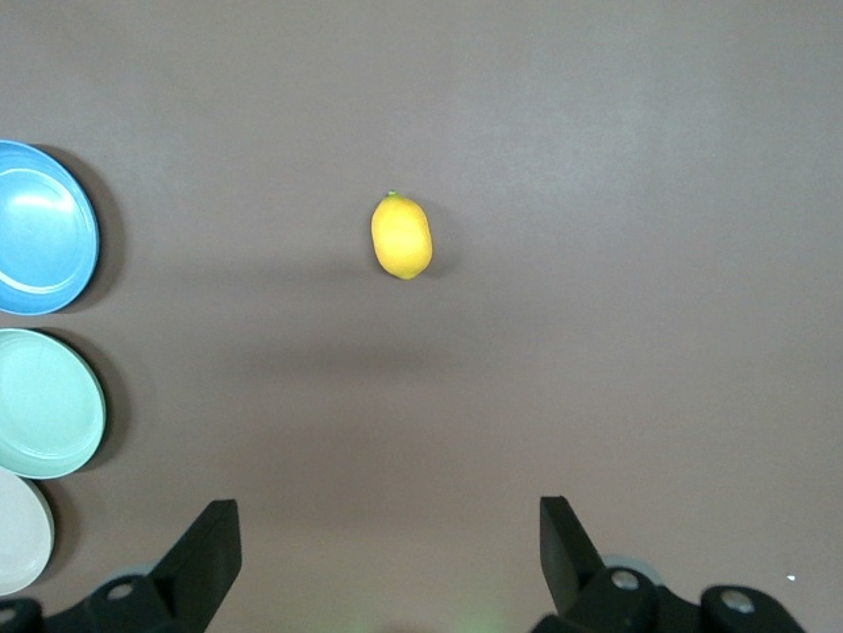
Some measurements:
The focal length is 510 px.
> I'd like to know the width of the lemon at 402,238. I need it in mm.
58 millimeters.
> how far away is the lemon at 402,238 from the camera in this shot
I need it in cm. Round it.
51 centimeters.
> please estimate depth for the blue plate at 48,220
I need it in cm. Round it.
58 centimeters.
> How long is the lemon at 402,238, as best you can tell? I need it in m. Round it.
0.09 meters.
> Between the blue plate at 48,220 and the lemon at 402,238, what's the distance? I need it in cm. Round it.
42 centimeters.
